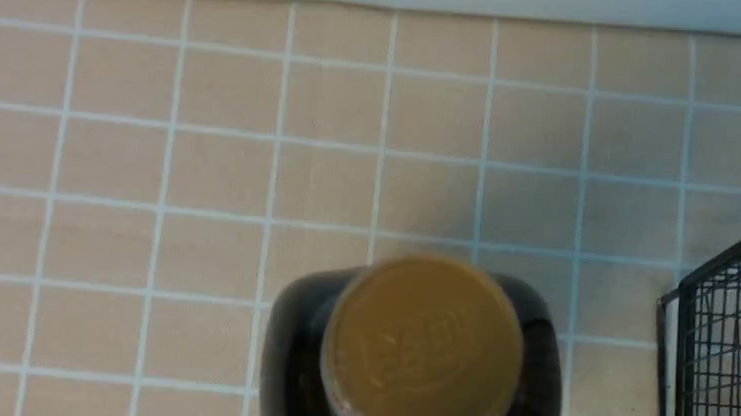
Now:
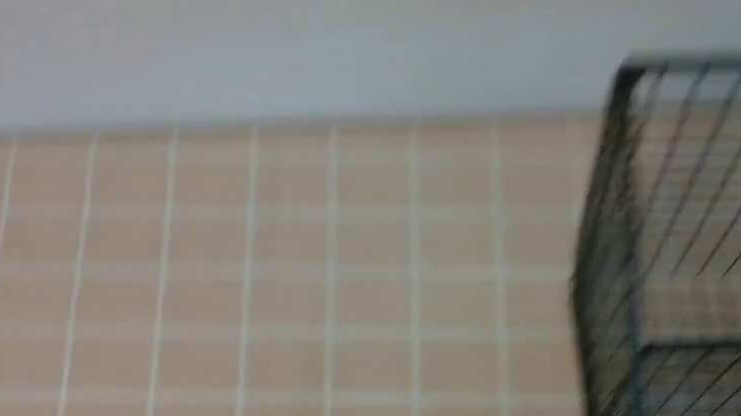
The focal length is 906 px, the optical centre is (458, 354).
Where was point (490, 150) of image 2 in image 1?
[583, 74]
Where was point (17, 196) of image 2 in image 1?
out of view
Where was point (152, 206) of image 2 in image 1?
[157, 99]
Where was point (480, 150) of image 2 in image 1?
[570, 73]
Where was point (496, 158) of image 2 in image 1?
[589, 86]
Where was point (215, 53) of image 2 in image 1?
out of view
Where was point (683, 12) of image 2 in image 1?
out of view
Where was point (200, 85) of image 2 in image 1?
out of view
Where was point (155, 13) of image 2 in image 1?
out of view
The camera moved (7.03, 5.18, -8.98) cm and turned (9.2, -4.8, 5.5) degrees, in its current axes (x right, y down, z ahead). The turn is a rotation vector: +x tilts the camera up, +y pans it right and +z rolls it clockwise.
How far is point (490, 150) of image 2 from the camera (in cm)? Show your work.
Match in image 1: (583, 74)
Lens distortion: small
With the camera's turn undone = (583, 74) rotated by (-9.2, 4.8, -5.5) degrees = (635, 210)
Disparity in x = 635 - 490 = 145 px
Pixels from centre = 635 - 458 = 177 px
Depth = (focal length * move right - pixels from centre * move ahead) / disparity = (906 * 7.03 - 177 * (-8.98)) / 145 = (6369.18 - (-1589.46)) / 145 = 7958.64 / 145 = 54.9 cm
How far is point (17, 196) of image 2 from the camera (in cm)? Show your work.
Match in image 1: out of view, so can't triangulate
Estimated depth: about 54.7 cm
